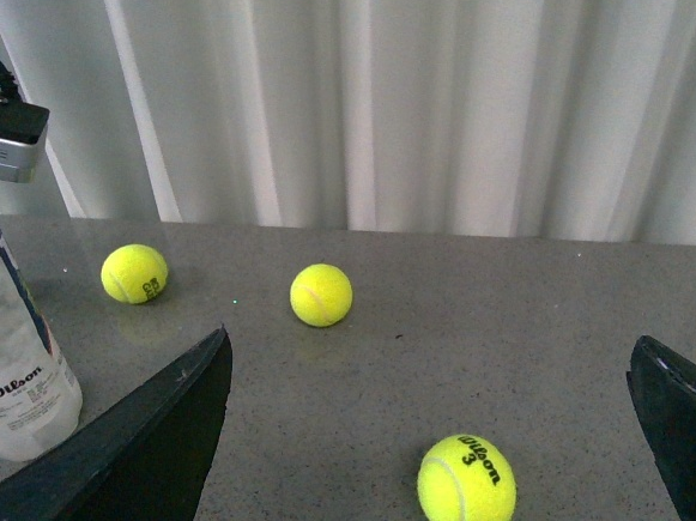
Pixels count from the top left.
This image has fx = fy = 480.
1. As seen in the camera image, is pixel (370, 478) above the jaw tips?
no
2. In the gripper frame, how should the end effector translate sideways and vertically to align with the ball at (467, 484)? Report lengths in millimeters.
right by 46 mm, down by 220 mm
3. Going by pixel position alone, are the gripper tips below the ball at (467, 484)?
no
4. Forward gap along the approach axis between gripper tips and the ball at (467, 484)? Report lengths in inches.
~4.3 in
